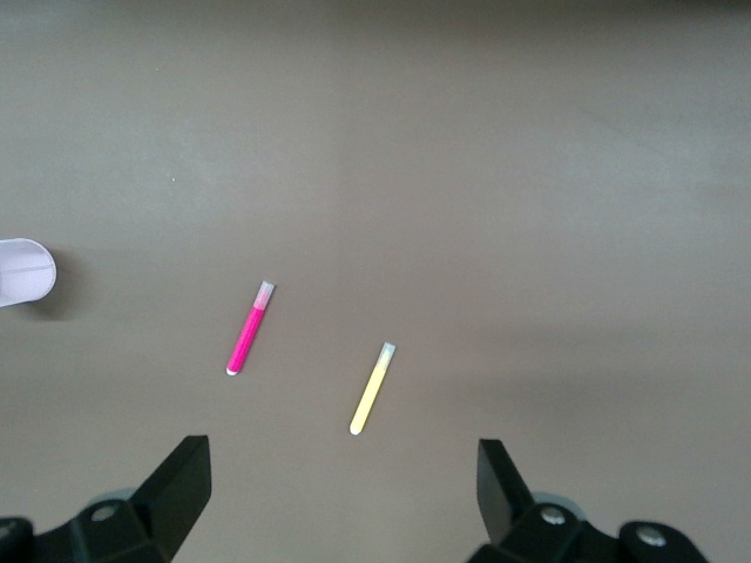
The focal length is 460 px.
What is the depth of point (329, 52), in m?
0.562
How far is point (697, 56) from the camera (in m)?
0.569
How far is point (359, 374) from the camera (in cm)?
61.2
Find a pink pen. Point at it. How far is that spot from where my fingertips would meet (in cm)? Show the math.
Where the fingertips would meet: pixel (348, 448), depth ≈ 16.4 cm
Pink pen: pixel (251, 325), depth ≈ 59.6 cm
Forward = object depth - fingertip depth = 59.6 - 16.4 = 43.2 cm
Right of the fingertips ≈ -15.6 cm
Down from the fingertips ≈ -0.4 cm
Total distance = sqrt(forward^2 + right^2 + down^2) = sqrt(43.2^2 + (-15.6)^2 + (-0.4)^2) = 45.9 cm
